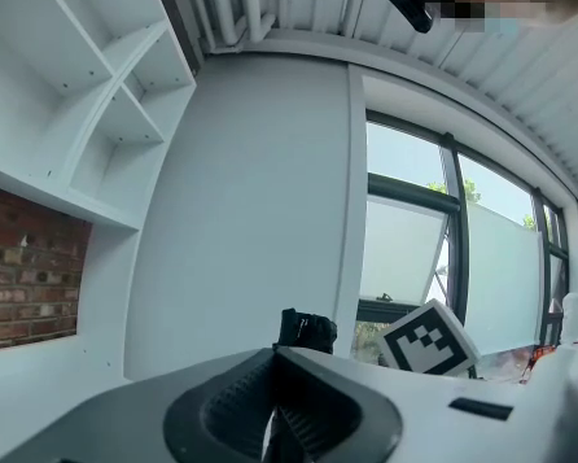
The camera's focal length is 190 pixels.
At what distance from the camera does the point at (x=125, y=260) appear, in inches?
18.9 inches

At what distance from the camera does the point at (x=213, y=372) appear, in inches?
2.7 inches

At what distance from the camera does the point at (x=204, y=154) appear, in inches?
36.1 inches

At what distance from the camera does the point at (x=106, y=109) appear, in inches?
15.3 inches

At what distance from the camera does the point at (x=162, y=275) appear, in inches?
30.1 inches

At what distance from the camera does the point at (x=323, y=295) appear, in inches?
31.9 inches

